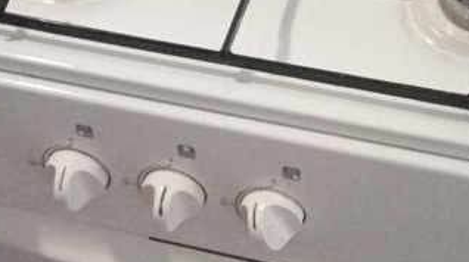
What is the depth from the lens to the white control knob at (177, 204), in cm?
54.9
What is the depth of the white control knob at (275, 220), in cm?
53.9
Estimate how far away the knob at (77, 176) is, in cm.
55.9
